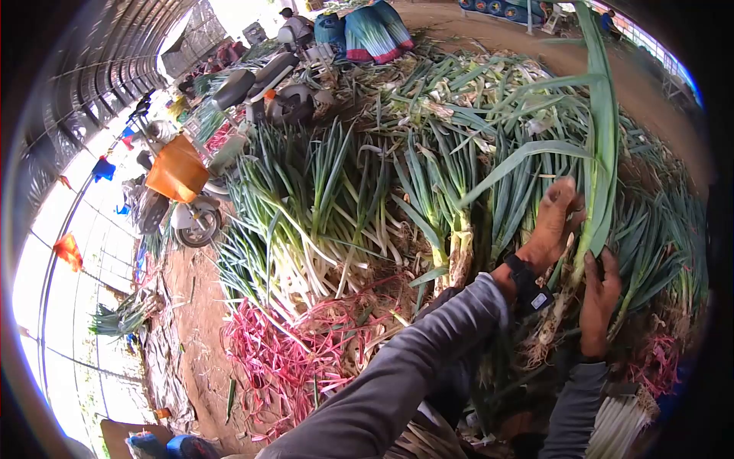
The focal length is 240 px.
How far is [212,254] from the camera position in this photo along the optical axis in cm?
133.9

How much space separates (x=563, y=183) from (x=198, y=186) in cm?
130.3

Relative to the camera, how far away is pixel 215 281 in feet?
4.047

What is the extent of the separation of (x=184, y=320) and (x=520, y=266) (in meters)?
1.837

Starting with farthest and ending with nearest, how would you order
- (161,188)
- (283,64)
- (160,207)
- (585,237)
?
(283,64) > (160,207) > (161,188) > (585,237)

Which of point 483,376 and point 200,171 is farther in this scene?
point 200,171

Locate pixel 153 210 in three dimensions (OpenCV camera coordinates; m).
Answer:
(-1.104, -0.140, 0.844)

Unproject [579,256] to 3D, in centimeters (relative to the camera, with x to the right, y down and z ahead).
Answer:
(35.5, 3.2, 26.8)

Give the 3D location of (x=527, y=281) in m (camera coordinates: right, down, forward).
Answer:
(0.245, 0.067, 0.290)

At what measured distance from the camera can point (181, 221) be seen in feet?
3.639

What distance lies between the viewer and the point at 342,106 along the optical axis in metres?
1.498

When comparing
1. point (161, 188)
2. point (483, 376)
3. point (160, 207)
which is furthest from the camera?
point (160, 207)

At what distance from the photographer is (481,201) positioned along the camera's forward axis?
849mm

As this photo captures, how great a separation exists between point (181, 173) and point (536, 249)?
124.6 cm

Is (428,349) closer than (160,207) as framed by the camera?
Yes

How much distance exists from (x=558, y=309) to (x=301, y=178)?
0.947 metres

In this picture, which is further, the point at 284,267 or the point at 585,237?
the point at 284,267

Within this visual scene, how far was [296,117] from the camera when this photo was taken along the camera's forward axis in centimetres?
127.6

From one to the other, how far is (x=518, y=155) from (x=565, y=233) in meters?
0.151

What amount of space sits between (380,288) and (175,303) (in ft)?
5.118

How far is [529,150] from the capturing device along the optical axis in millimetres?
285

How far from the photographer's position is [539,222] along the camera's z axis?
30.5 cm

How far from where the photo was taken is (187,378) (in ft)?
3.296
